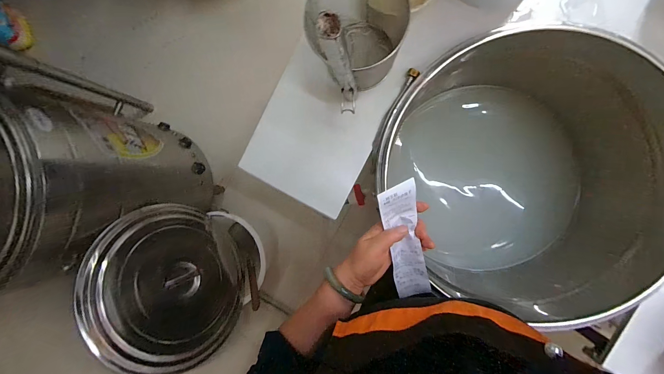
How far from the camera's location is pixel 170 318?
897mm

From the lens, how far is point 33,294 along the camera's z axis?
2.470ft

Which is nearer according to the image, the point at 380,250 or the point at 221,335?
the point at 380,250

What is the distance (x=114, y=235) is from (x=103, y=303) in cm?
18.5

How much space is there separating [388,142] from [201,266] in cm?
87.8

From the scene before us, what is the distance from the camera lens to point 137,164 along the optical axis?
98.3 cm

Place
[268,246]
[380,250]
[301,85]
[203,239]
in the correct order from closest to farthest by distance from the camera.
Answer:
1. [380,250]
2. [301,85]
3. [203,239]
4. [268,246]

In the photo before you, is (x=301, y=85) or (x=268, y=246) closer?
(x=301, y=85)

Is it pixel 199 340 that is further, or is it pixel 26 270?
pixel 199 340

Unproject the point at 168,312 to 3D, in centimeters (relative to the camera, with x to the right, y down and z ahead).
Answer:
(-51.7, 39.5, 89.2)

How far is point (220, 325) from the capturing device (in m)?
0.997

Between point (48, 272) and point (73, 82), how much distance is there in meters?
0.869

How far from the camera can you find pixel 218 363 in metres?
0.997

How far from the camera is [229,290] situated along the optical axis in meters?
1.048

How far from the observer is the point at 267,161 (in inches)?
23.89

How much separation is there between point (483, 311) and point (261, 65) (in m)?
1.844

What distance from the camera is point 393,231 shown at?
374 millimetres

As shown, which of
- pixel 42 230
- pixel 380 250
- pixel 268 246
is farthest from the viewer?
pixel 268 246

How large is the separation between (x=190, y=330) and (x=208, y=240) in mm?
324

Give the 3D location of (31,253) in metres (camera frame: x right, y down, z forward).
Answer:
(-0.742, 0.163, 0.697)

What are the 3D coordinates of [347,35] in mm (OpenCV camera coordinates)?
(31, -305, 570)

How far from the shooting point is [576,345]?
0.586 metres

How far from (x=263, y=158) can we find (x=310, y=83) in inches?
7.23
